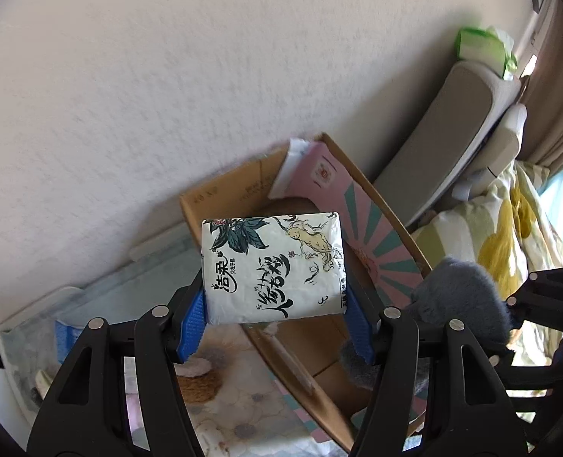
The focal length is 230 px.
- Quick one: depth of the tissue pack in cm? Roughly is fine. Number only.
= 10
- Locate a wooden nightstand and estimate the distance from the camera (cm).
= not in frame
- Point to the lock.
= not in frame
